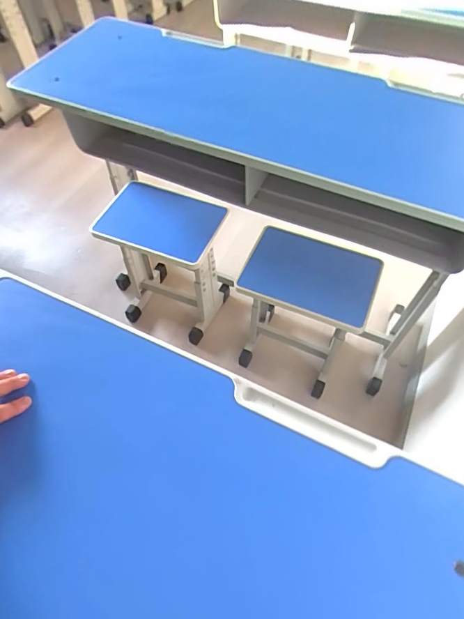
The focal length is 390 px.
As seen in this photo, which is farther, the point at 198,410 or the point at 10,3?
the point at 10,3

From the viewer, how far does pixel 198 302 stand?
1376mm

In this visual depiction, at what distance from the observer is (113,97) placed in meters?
0.921

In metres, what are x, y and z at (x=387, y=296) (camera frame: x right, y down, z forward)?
(0.574, -0.048, 1.455)

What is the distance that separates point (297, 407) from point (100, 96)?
0.881 meters

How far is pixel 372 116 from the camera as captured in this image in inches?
37.62

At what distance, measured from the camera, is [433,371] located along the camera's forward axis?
3.729 feet

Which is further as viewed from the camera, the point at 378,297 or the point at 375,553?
the point at 378,297

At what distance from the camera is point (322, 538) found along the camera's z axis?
45.7 cm

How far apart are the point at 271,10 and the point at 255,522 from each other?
45.59 inches

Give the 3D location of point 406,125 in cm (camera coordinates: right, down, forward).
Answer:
(42.7, -44.9, 96.6)

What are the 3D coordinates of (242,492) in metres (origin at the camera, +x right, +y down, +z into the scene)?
(0.013, 0.229, 0.494)

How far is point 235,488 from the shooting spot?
49.5 cm

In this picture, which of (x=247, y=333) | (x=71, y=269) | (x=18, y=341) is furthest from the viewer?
(x=71, y=269)

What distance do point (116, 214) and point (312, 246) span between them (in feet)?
2.073

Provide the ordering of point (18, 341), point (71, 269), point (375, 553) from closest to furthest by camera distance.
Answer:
point (375, 553)
point (18, 341)
point (71, 269)

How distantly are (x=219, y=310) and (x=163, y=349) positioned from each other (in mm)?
936

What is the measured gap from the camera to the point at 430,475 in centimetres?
44.5

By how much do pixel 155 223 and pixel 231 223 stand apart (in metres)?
0.529

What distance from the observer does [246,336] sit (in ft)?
4.386

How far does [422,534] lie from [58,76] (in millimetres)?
1126

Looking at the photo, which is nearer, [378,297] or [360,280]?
[360,280]

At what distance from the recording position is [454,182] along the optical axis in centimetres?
103.6
